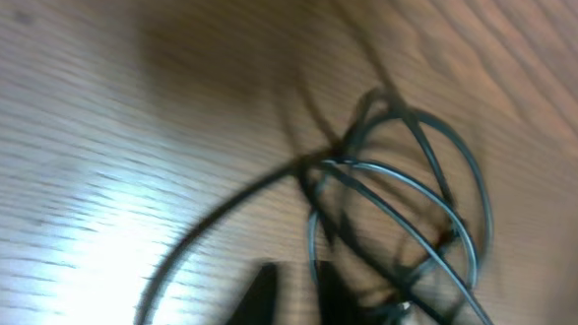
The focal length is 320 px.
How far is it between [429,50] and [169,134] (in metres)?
0.133

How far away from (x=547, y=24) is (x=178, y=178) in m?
0.226

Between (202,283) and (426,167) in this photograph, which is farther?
(426,167)

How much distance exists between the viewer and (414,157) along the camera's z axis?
0.595 feet

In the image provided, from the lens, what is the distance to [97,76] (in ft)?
0.380

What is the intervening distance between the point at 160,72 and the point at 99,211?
6.2 cm

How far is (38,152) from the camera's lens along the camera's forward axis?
0.384ft

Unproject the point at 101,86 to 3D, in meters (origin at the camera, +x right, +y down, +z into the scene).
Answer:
(-0.068, -0.028, 0.117)

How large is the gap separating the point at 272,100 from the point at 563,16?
0.189 metres

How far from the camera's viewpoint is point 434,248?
0.695 feet

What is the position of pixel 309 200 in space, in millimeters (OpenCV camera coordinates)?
(11, 20, 165)

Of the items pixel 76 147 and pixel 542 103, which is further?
pixel 542 103

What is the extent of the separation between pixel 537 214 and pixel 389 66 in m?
0.193

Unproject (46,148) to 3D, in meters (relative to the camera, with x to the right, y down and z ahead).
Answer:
(-0.088, -0.005, 0.118)

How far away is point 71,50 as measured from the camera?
111 millimetres

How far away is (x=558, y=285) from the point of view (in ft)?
0.978

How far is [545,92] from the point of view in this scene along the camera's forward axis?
204 mm

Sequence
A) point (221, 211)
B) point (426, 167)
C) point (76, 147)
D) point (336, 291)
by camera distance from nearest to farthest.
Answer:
point (336, 291), point (76, 147), point (221, 211), point (426, 167)

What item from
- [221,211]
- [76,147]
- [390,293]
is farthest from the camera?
[390,293]

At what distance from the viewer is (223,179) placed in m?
0.145

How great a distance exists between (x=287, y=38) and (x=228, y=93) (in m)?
0.034

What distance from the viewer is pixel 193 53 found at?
12.4cm
